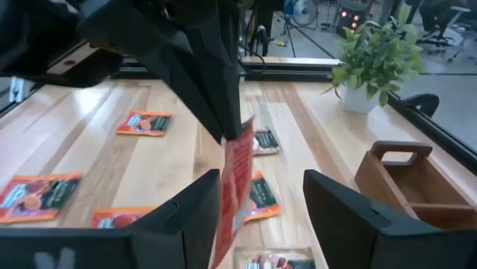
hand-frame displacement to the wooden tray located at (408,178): Right 8 inches / down 4 inches / forward 7 inches.
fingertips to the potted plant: 15 inches.
